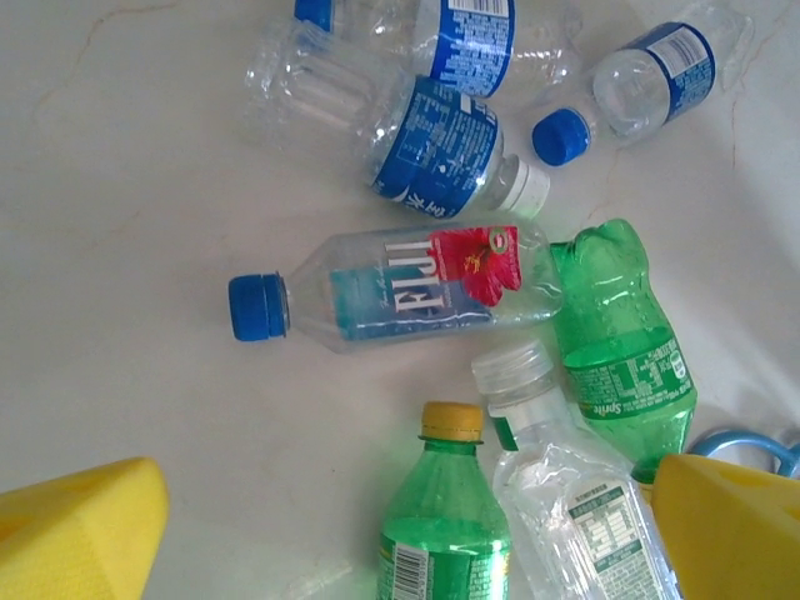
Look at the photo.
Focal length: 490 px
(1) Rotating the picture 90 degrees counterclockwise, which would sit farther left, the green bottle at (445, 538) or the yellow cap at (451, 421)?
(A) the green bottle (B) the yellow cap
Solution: (B)
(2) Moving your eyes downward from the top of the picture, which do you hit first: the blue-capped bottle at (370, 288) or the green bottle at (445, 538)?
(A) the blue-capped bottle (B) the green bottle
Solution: (A)
